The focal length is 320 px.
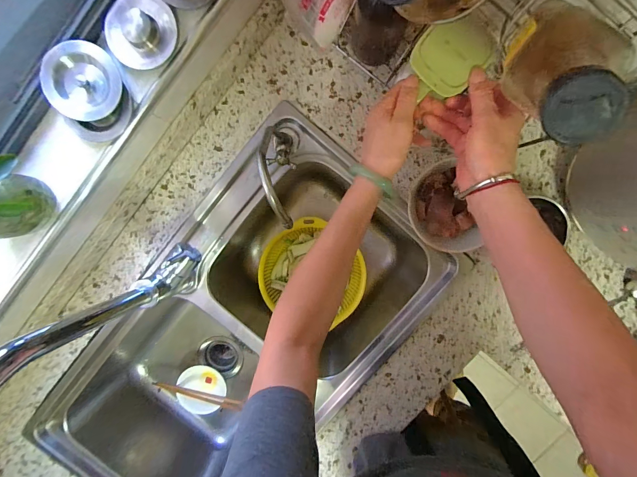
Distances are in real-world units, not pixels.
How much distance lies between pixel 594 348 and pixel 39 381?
79.8 centimetres

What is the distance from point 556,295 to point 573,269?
0.028 m

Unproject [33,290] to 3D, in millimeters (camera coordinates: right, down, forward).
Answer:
(-416, 76, 462)

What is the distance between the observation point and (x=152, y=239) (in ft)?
1.722

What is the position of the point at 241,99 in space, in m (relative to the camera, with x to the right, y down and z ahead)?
(-0.121, -0.218, 0.499)

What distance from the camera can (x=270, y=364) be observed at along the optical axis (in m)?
0.336

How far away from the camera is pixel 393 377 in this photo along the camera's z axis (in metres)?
0.537

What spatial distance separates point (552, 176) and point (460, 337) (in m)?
0.291

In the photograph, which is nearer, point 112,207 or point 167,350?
point 112,207

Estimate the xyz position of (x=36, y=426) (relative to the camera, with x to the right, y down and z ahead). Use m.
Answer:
(-0.502, 0.335, 0.561)

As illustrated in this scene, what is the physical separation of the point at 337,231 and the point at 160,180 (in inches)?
12.84

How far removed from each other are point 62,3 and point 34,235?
0.283 metres

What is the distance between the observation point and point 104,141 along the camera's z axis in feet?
1.304

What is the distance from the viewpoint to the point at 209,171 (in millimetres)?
512

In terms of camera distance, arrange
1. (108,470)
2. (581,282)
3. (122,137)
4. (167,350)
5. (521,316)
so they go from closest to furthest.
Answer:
(581,282)
(521,316)
(122,137)
(108,470)
(167,350)

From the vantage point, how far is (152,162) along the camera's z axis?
0.468 metres

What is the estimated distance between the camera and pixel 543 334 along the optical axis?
30.5cm

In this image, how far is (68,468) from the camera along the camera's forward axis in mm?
579

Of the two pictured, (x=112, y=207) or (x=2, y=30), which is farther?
(x=112, y=207)

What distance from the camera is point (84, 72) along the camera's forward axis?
0.373m

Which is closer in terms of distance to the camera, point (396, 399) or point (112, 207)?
point (112, 207)

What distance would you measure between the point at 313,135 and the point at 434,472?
45.5cm

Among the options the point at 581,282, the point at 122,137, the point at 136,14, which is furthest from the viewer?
the point at 122,137
